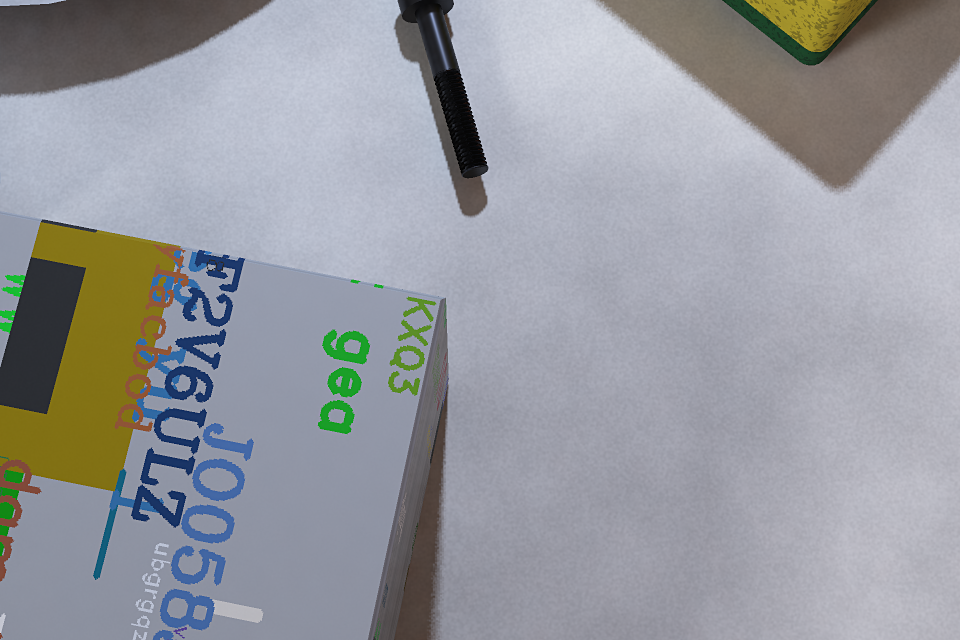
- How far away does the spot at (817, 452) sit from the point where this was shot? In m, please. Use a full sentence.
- From where the picture was taken, the spot at (817, 452) is about 0.373 m away.
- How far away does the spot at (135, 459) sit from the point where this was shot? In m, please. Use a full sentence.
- From where the picture was taken, the spot at (135, 459) is about 0.309 m away.
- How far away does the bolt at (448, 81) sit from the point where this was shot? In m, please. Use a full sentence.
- From where the picture was taken, the bolt at (448, 81) is about 0.386 m away.
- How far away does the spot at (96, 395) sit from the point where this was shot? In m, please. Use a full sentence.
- From where the picture was taken, the spot at (96, 395) is about 0.312 m away.
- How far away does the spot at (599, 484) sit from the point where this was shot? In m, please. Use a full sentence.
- From where the picture was taken, the spot at (599, 484) is about 0.371 m away.
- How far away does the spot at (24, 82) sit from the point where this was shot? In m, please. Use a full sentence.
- From where the picture was taken, the spot at (24, 82) is about 0.393 m away.
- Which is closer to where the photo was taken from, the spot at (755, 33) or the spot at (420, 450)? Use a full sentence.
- Measured from the camera, the closer of the spot at (755, 33) and the spot at (420, 450) is the spot at (420, 450).
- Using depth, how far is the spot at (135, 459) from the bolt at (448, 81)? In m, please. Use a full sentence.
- A straight line from the spot at (135, 459) to the bolt at (448, 81) would be 0.117 m long.
